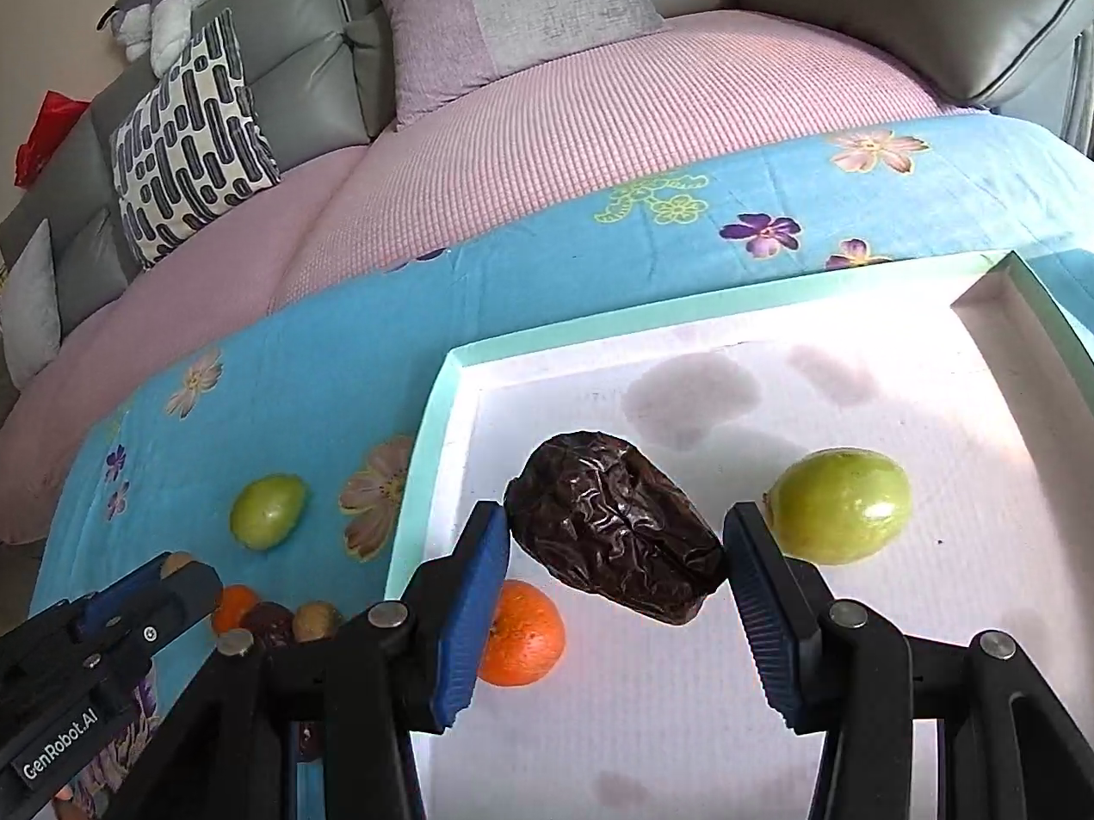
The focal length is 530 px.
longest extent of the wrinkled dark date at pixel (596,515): 53 millimeters.
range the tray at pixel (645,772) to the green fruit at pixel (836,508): 109 millimeters.
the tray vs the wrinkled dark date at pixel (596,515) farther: The tray.
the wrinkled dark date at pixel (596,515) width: 34 millimeters.
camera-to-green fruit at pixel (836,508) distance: 149 millimeters.
